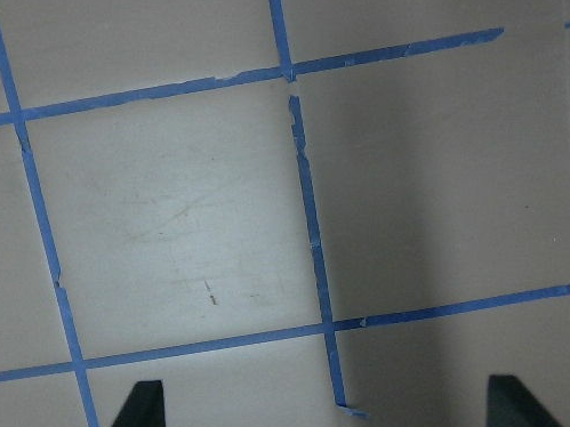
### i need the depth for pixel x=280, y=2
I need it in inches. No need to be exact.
17

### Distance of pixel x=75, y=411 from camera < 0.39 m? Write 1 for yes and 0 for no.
0

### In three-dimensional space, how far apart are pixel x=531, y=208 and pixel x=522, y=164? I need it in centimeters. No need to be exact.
4

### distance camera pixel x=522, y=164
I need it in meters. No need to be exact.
0.47

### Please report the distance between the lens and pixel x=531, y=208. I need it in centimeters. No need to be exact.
48

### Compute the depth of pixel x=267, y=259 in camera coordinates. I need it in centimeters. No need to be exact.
49

